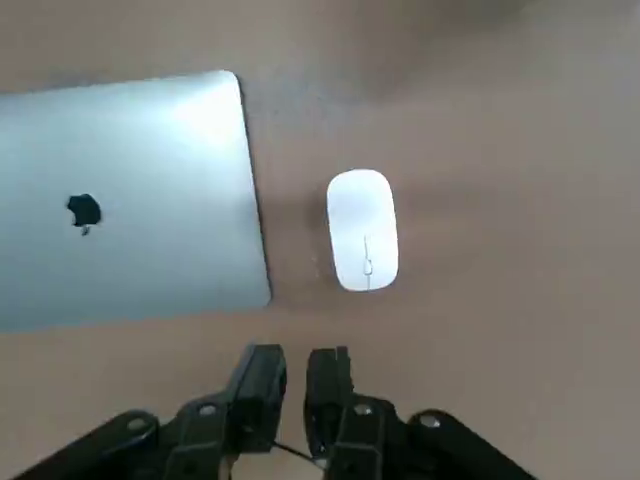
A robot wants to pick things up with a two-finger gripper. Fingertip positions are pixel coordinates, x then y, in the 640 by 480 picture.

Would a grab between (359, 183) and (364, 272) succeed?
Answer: No

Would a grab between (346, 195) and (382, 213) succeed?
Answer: No

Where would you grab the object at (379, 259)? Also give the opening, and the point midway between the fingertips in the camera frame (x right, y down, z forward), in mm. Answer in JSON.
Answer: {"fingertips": [[318, 237], [405, 224]], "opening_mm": 80, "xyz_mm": [36, -12, 357]}

